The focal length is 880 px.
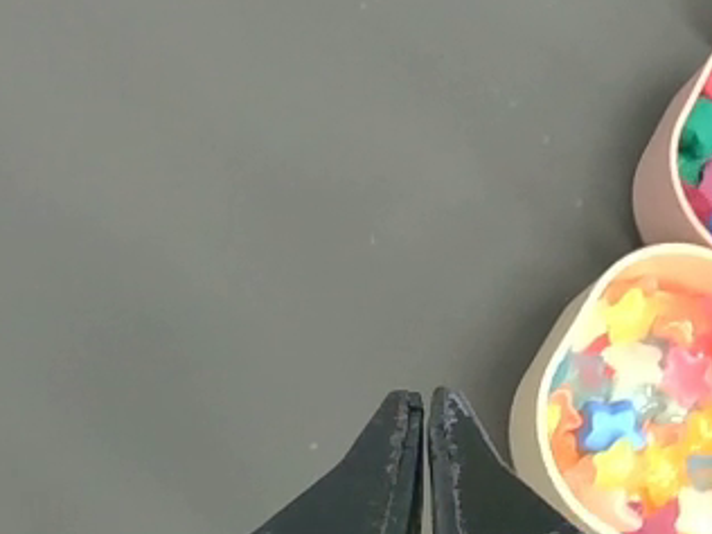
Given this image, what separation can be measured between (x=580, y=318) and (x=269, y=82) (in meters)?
0.145

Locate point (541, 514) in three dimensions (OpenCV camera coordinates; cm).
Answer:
(1.9, 2.6, 9.0)

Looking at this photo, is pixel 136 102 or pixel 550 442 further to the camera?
pixel 136 102

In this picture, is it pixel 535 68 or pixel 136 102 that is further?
pixel 535 68

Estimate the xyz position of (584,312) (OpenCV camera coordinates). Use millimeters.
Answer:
(72, 14, 274)

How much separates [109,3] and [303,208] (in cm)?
10.6

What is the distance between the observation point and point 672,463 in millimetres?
289

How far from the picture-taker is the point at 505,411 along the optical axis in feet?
1.004

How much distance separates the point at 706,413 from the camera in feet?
0.966

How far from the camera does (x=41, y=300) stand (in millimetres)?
299

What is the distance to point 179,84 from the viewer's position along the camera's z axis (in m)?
0.327

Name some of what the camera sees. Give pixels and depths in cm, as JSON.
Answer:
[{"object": "trays", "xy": [557, 377], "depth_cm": 29.1}]

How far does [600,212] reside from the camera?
33.3 cm

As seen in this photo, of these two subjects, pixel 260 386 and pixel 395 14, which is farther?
pixel 395 14

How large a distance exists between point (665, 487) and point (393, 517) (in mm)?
224

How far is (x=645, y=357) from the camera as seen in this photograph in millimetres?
299

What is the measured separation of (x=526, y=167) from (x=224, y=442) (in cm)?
15.1

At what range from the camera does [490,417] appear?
12.00 inches
